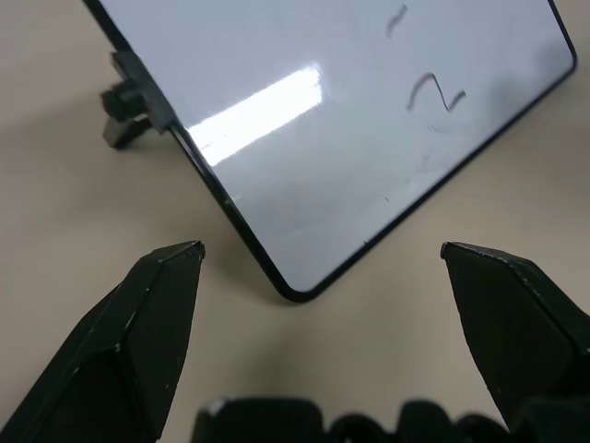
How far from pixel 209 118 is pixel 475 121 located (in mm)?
157

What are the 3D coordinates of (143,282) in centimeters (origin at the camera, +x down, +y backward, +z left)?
(1.2, -7.0, 2.9)

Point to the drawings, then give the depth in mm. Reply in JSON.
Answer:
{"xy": [436, 93], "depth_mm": 199}

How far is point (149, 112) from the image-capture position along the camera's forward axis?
13.0cm

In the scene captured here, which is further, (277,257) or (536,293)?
(277,257)

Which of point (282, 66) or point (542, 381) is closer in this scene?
point (542, 381)

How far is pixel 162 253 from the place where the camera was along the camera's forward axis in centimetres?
8.6

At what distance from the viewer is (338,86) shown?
17.4 cm

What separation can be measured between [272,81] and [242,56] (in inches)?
0.63

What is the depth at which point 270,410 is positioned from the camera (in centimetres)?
5.6

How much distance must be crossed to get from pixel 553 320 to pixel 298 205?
0.108m

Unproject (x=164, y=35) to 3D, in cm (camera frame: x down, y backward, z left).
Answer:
(-7.4, -14.2, 5.1)

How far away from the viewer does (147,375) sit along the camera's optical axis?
0.066 m

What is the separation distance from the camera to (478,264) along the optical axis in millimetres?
86

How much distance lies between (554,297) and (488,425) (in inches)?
1.15

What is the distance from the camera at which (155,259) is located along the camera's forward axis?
0.078 metres

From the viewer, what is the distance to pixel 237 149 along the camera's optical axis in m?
0.149
